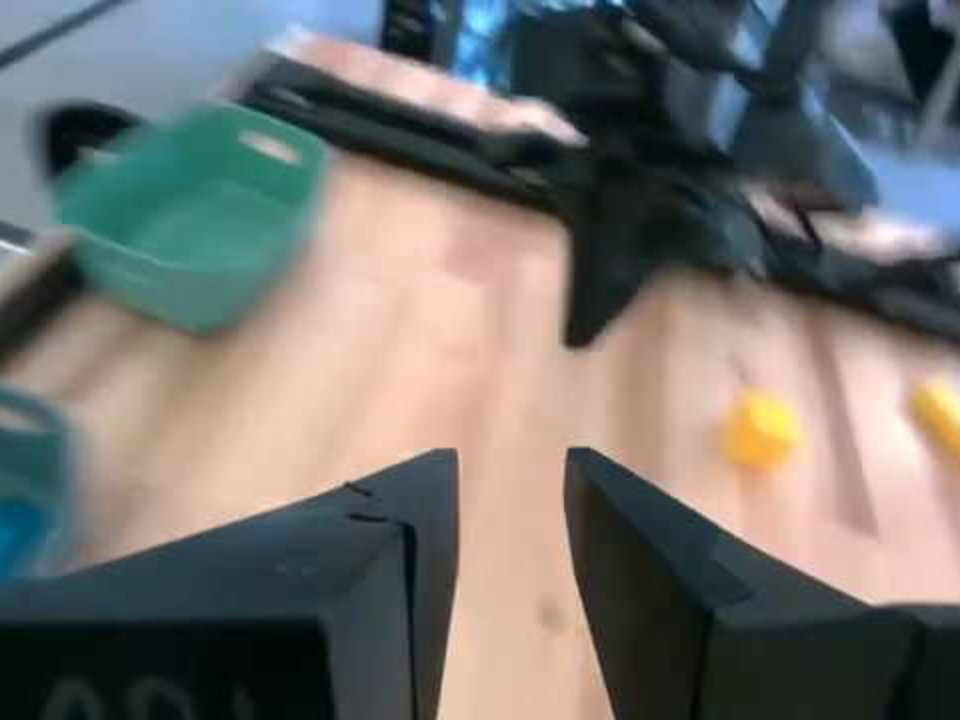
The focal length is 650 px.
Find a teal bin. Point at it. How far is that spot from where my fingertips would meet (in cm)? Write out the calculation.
Where the fingertips would meet: at (512, 480), depth ≈ 11.0 cm
Teal bin: at (191, 207), depth ≈ 43.2 cm
Forward = object depth − fingertip depth = 43.2 − 11.0 = 32.2 cm
Right of the fingertips ≈ -18.5 cm
Down from the fingertips ≈ -12.6 cm
Straight-line distance = √(forward² + right² + down²) = √(32.2² + (-18.5)² + (-12.6)²) = 39.2 cm
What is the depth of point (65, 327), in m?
0.357
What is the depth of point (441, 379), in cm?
38.9
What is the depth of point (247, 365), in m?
0.366
